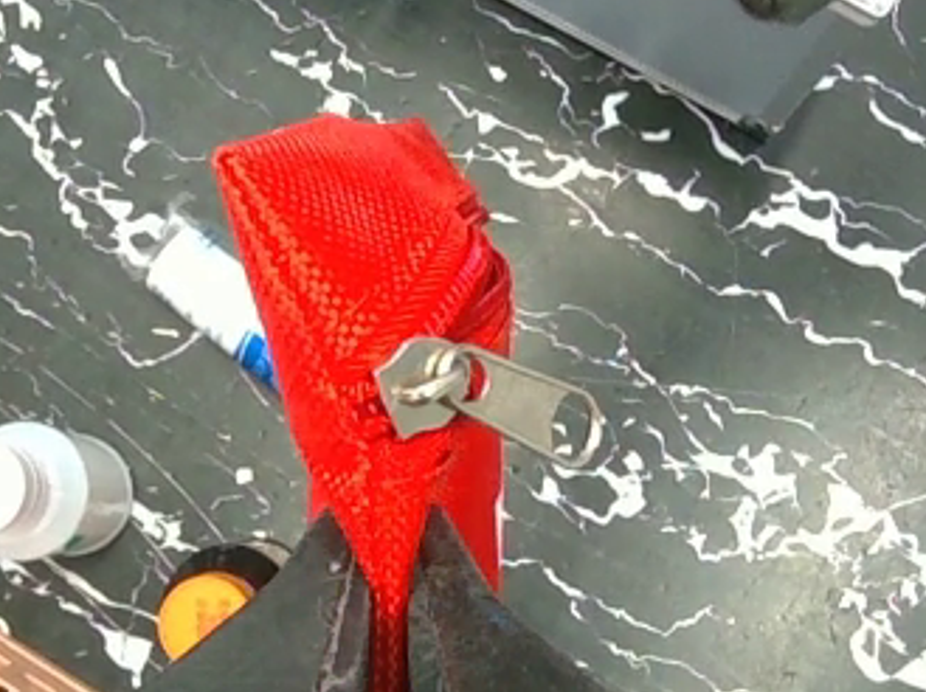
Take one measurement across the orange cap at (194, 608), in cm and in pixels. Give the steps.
Physical size ≈ 2.8 cm
Edges: (158, 638), (232, 578)
Apparent size = √((232 − 158)² + (638 − 578)²) = 95 px
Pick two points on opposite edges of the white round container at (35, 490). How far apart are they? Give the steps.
Physical size ≈ 4.4 cm
Edges: (32, 423), (32, 558)
Apparent size = 558 − 423 = 135 px
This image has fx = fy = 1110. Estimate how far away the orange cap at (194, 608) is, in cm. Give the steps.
Depth = focal length × physical size ÷ apparent size = 1110 × 2.8 ÷ 95 = 32.7 cm
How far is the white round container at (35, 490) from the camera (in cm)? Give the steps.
Depth = focal length × physical size ÷ apparent size = 1110 × 4.4 ÷ 135 = 36.2 cm
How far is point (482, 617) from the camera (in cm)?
9.9
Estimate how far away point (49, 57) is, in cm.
45.2
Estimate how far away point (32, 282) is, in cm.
44.2
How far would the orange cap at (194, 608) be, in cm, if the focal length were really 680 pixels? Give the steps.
Depth = focal length × physical size ÷ apparent size = 680 × 2.8 ÷ 95 = 20.0 cm
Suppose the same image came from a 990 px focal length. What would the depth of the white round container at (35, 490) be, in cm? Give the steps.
Depth = focal length × physical size ÷ apparent size = 990 × 4.4 ÷ 135 = 32.3 cm
